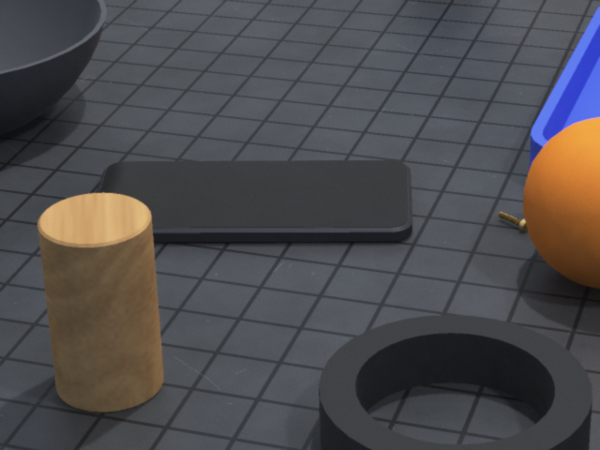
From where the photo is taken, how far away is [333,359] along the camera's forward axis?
655 millimetres

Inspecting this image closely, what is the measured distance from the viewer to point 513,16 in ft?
3.409

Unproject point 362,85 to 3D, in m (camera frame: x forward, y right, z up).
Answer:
(0.950, 0.036, 0.079)

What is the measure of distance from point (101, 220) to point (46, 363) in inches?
3.38

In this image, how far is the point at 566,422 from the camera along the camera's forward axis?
0.614 m

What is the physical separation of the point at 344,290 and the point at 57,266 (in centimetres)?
15.7

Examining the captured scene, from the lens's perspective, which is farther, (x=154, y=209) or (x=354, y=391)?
(x=154, y=209)

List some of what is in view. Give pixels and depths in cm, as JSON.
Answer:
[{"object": "cylinder", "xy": [101, 301], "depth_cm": 64.4}]

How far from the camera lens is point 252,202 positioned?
0.810 meters

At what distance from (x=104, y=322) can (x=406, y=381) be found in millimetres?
125

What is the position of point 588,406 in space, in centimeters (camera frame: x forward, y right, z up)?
(62.3, 10.8, -6.8)

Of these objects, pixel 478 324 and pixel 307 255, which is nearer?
pixel 478 324

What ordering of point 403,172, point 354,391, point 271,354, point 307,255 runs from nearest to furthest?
point 354,391 < point 271,354 < point 307,255 < point 403,172

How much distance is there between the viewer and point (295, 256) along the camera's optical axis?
77.8 centimetres

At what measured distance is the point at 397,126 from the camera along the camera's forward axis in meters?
0.901

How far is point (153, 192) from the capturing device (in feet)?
2.694

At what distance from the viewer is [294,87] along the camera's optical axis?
3.118 ft

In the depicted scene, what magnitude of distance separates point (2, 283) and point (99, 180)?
0.355 feet
